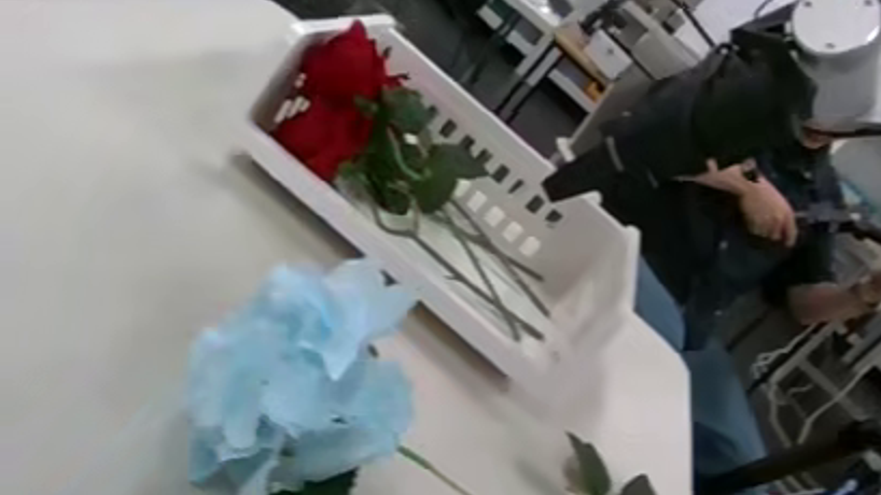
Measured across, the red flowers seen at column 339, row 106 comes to 83 millimetres.
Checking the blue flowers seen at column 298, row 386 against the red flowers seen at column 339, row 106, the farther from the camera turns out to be the red flowers.
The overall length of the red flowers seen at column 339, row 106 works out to 122 millimetres.
